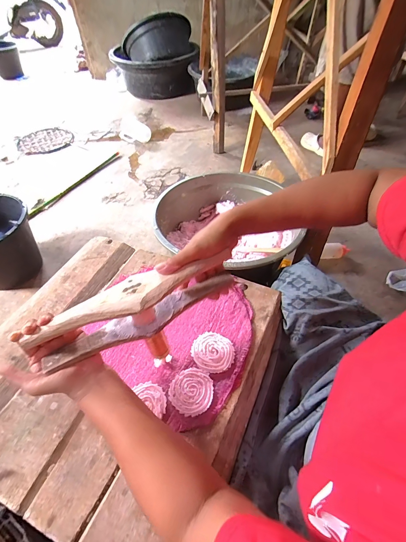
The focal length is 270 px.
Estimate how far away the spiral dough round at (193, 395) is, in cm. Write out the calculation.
Opposite edges: (192, 367), (192, 417)
Real size ≈ 8.4 cm
Apparent size = 417 - 367 = 50 px
Depth = focal length × real size / apparent size = 270 × 8.4 / 50 = 45.4 cm
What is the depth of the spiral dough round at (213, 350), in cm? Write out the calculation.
Opposite edges: (190, 352), (235, 352)
Real size ≈ 8.4 cm
Apparent size = 235 - 190 = 45 px
Depth = focal length × real size / apparent size = 270 × 8.4 / 45 = 50.4 cm
